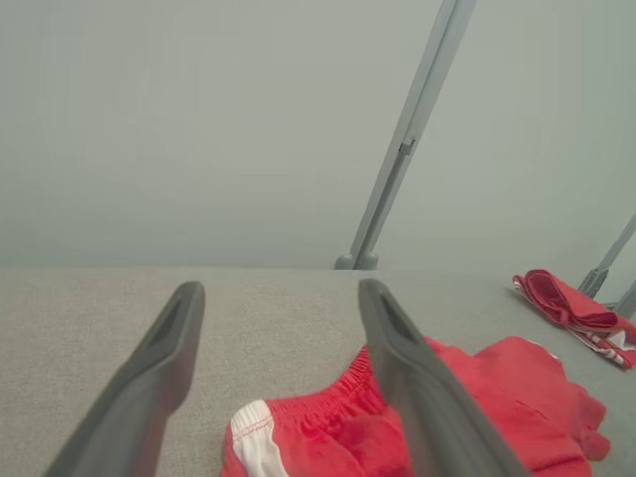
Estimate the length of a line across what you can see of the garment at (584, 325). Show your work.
True size ≈ 4.8 cm
Edge pixels: (577, 337), (598, 303)
Size in the image = √((598 - 577)² + (337 - 303)²) = 40 px
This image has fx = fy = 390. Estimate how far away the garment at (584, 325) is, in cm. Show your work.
Distance from the camera = focal length × true size / size in the image = 390 × 4.8 / 40 = 46.8 cm
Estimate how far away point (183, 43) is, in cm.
52.2
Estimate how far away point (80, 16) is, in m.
0.464
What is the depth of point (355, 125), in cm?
68.8
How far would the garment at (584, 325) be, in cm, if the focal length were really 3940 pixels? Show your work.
Distance from the camera = focal length × true size / size in the image = 3940 × 4.8 / 40 = 472.8 cm
